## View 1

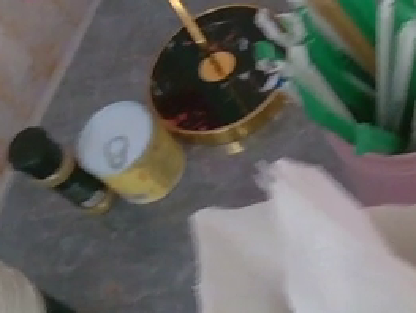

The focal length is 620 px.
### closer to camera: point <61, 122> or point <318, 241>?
point <318, 241>

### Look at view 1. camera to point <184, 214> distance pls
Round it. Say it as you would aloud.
fifty-nine centimetres

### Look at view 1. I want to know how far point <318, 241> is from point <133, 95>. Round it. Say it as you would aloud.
fifty-three centimetres

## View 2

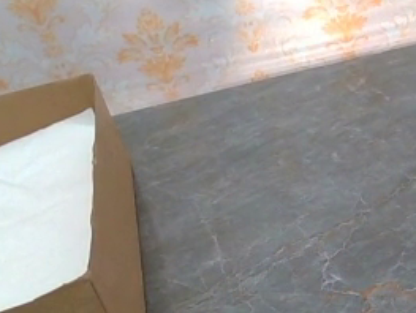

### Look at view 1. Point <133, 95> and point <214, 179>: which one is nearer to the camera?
point <214, 179>

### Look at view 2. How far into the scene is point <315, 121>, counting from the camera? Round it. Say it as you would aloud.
forty centimetres

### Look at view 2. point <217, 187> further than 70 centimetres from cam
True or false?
false

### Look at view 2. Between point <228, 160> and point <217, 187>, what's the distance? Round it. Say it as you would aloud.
three centimetres

